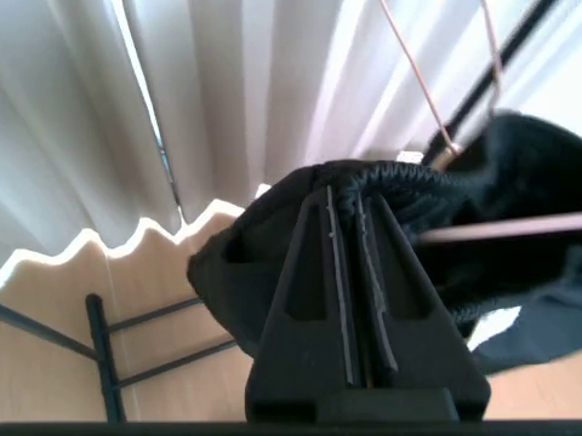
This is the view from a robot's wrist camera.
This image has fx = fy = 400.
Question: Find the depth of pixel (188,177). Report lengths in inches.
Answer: 44.5

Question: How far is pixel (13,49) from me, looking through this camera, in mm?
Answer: 672

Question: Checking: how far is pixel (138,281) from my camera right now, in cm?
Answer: 131.7

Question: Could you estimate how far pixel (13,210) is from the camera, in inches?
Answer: 40.0

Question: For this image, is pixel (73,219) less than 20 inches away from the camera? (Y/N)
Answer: N.

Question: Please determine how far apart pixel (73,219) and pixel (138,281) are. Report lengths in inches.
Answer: 11.5

